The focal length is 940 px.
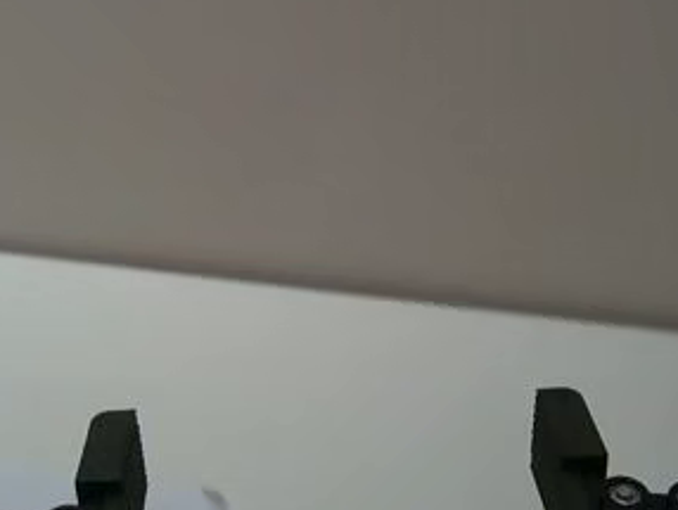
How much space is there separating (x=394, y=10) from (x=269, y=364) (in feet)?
0.550

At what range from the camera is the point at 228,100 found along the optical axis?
0.438 meters

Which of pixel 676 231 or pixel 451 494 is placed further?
pixel 676 231

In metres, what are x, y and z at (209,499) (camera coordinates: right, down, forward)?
(-0.050, 0.094, 0.368)

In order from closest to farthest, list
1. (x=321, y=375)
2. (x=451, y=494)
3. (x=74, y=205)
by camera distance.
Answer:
(x=451, y=494), (x=321, y=375), (x=74, y=205)

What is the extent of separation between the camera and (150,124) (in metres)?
0.453

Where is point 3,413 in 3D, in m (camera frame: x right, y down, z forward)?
(-0.143, 0.067, 0.398)

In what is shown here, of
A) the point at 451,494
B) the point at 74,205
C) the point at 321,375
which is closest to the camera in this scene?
the point at 451,494

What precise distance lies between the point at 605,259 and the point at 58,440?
0.259m

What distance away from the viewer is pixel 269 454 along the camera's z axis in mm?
387

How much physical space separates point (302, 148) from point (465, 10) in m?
0.103

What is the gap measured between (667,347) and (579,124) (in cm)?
11.4

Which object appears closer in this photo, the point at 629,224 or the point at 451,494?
the point at 451,494

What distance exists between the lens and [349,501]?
369 mm

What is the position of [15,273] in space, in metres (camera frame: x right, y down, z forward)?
(-0.167, 0.009, 0.480)

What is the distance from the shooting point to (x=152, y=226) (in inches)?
19.11

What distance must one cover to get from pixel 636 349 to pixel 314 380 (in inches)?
5.92

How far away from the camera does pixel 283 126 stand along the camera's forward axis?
440 millimetres

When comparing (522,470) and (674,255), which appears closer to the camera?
(522,470)

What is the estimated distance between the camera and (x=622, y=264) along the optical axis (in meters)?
0.445

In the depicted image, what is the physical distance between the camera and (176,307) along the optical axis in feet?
1.504

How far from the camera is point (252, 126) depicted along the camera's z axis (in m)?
0.443

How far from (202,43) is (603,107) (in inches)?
7.16
